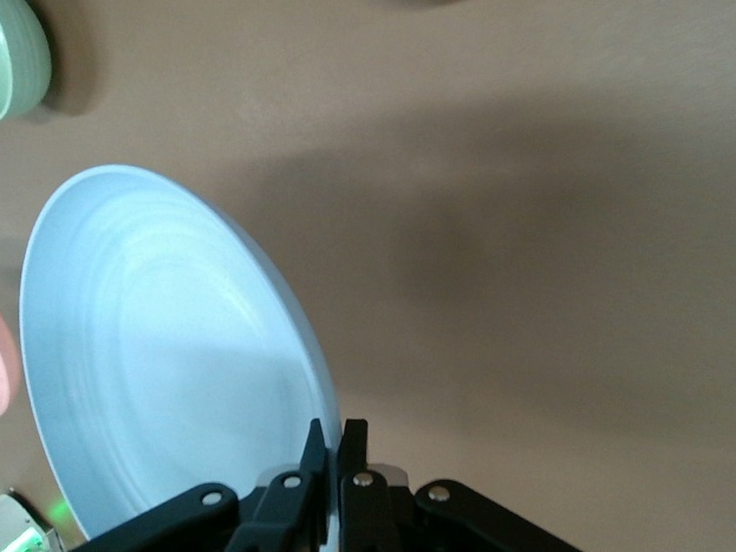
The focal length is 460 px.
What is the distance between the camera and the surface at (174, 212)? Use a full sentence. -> The range from the camera to the surface at (174, 212) is 7.3 inches.
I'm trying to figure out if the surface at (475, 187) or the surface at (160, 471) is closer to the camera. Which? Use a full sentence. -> Comparing the surface at (475, 187) and the surface at (160, 471), the smaller distance from the camera belongs to the surface at (160, 471).
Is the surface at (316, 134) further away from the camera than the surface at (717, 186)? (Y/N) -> Y.
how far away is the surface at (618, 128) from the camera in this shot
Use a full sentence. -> In camera coordinates, the surface at (618, 128) has a depth of 10.0 inches.
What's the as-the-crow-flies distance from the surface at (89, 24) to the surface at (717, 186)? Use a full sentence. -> Measured point to point, the surface at (89, 24) and the surface at (717, 186) are 19.8 inches apart.
